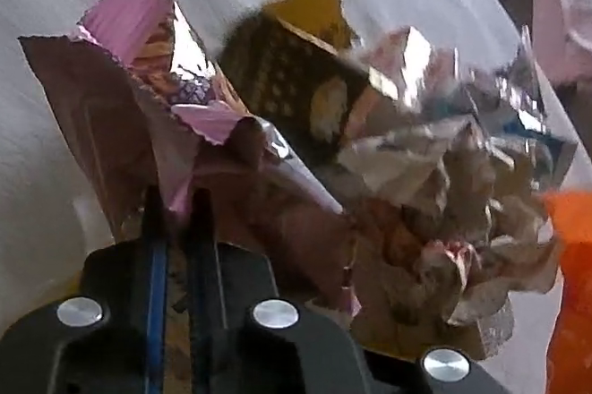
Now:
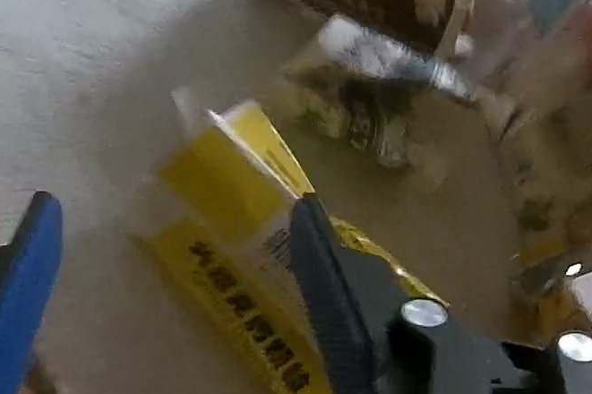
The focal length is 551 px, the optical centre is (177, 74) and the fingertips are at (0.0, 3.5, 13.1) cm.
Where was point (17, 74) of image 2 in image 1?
out of view
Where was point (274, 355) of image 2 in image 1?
out of view
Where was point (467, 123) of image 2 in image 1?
[347, 248]
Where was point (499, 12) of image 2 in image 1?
[391, 124]
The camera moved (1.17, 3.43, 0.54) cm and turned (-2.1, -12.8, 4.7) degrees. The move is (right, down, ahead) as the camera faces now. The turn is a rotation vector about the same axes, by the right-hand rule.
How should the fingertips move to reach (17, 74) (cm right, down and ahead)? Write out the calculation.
Same point in image 1: out of view, so can't triangulate
Depth by eye ~ 21.3 cm
Right of the camera ~ -6.4 cm
Down from the camera ~ 0.0 cm
Offset = (right, down, depth) - fingertips = (-6.4, 0.0, 21.3) - (0.0, 3.5, 13.1) = (-6.4, -3.5, 8.2) cm
Between the fingers? no
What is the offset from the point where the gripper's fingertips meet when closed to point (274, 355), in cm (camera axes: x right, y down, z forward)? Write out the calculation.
Same point in image 1: out of view, so can't triangulate
Depth by eye ~ 16.4 cm
Right of the camera ~ 3.2 cm
Down from the camera ~ 9.4 cm
Offset = (right, down, depth) - fingertips = (3.2, 9.4, 16.4) - (0.0, 3.5, 13.1) = (3.2, 5.9, 3.3) cm
Between the fingers? no
